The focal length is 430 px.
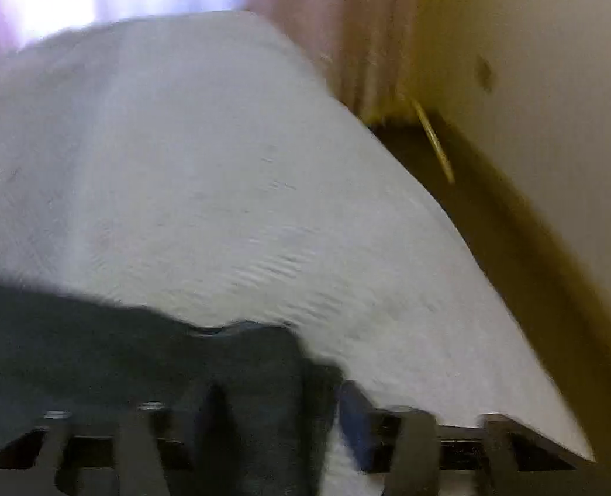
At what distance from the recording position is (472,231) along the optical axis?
1.235 meters

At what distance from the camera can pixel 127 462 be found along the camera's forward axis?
2.55 inches

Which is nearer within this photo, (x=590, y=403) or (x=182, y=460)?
(x=182, y=460)

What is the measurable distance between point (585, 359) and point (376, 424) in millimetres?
1110

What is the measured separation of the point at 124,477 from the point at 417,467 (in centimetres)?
5.0

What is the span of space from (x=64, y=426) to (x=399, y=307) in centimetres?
16.3

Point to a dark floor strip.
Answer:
(500,197)

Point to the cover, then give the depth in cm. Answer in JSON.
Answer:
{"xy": [190, 173], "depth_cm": 30.2}

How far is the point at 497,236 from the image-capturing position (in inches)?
47.99

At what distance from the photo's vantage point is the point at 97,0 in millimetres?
1016

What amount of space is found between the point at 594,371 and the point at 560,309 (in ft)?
0.636

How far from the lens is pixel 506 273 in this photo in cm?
112.3

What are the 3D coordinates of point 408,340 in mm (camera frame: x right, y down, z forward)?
(48, 42, 192)

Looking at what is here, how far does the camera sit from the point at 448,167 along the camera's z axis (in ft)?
4.666

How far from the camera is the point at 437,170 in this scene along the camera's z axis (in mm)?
1442

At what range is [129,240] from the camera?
248mm

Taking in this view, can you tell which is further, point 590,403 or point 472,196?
point 472,196

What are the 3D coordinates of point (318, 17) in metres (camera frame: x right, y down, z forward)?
(0.054, -0.723, 1.234)

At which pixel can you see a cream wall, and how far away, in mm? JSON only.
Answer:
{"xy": [599, 56], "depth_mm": 690}
